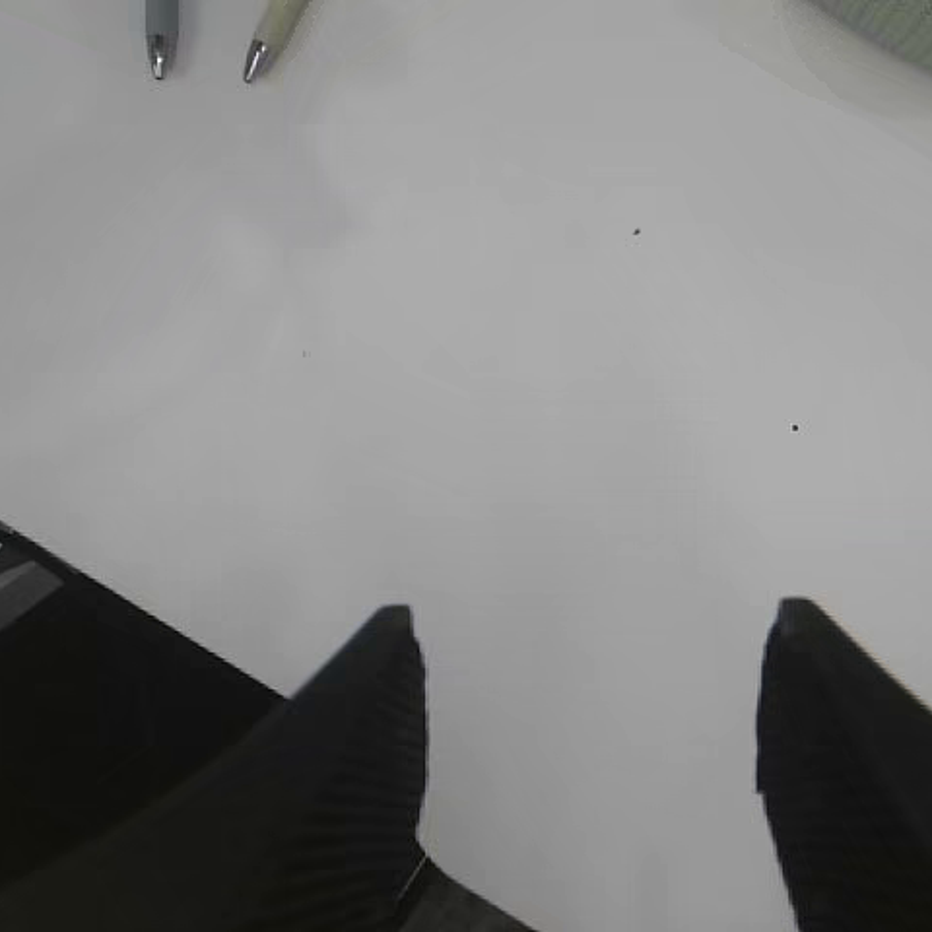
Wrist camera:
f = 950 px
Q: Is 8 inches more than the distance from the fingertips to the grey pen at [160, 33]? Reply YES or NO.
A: NO
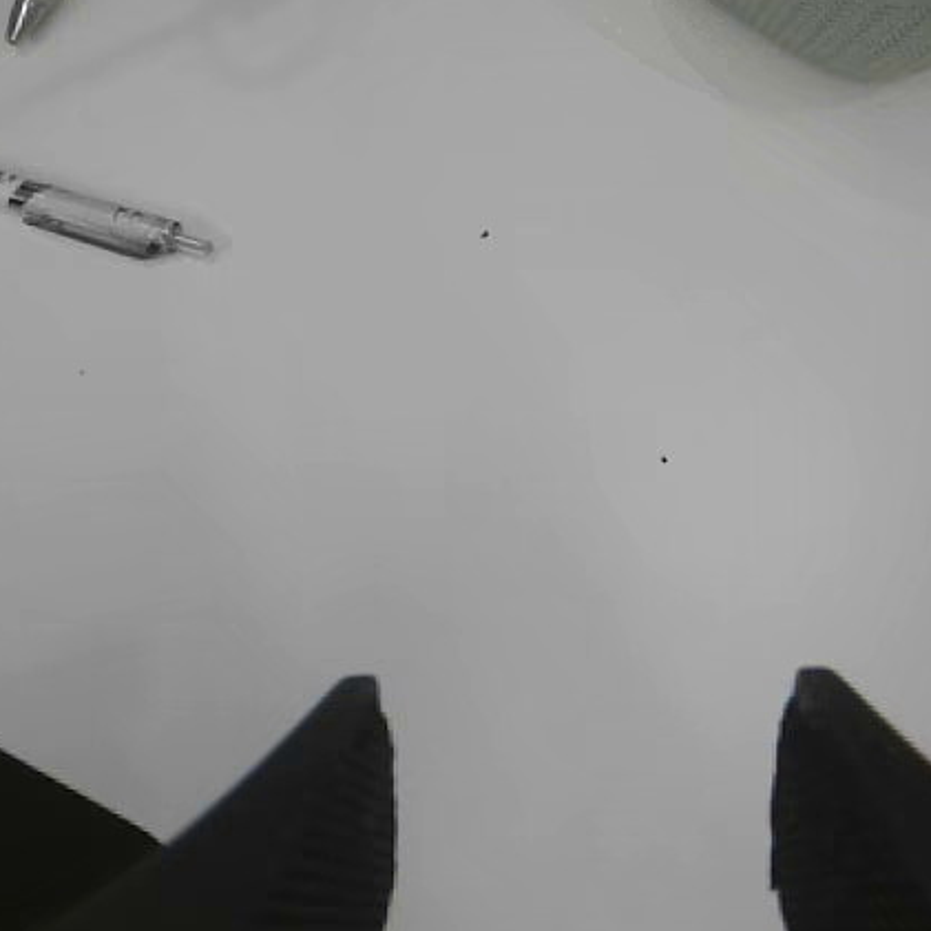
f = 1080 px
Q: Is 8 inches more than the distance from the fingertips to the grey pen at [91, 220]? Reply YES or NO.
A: NO
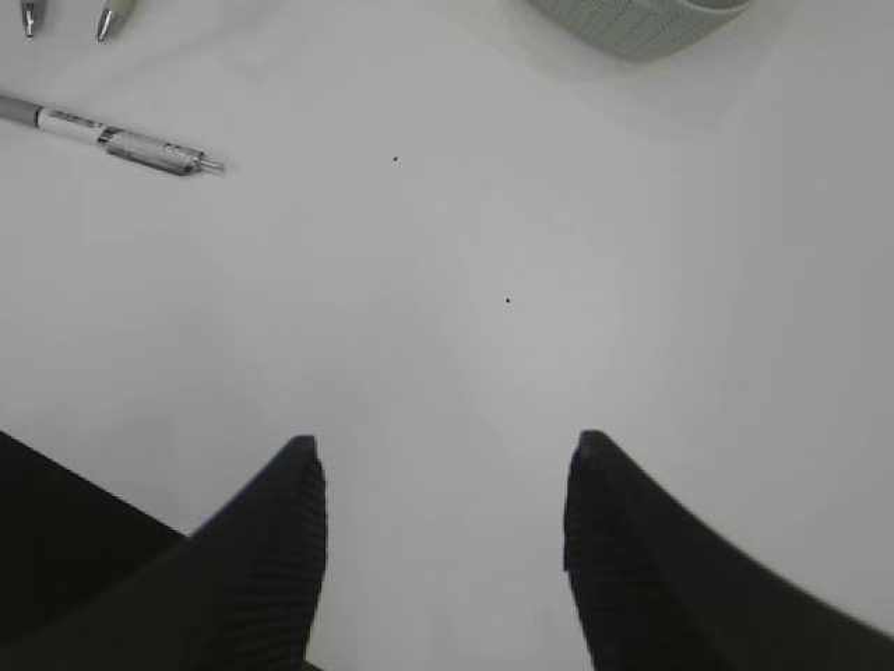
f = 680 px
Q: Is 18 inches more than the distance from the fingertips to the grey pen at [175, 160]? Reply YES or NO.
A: YES
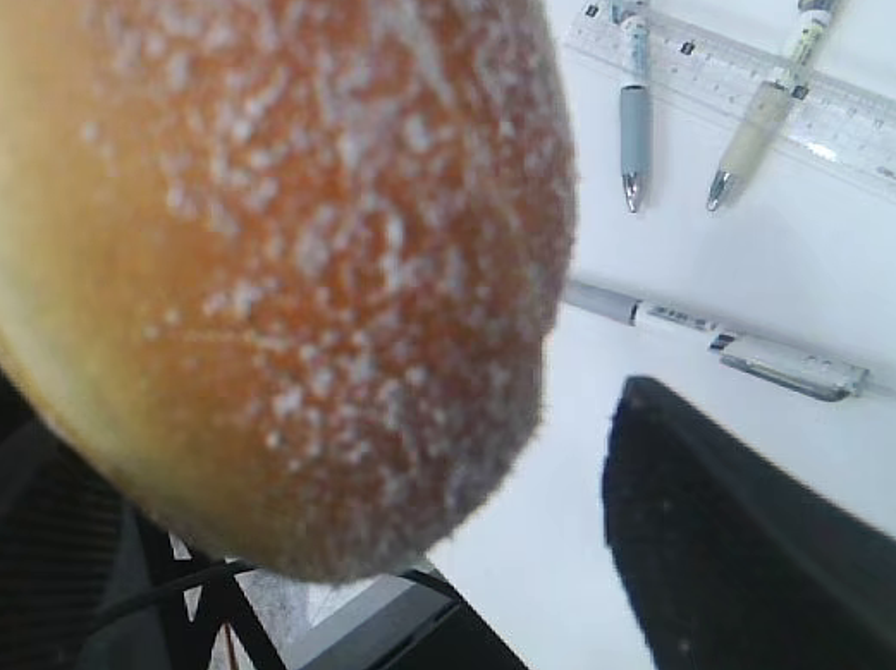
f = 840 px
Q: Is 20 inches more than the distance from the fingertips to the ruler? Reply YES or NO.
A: YES
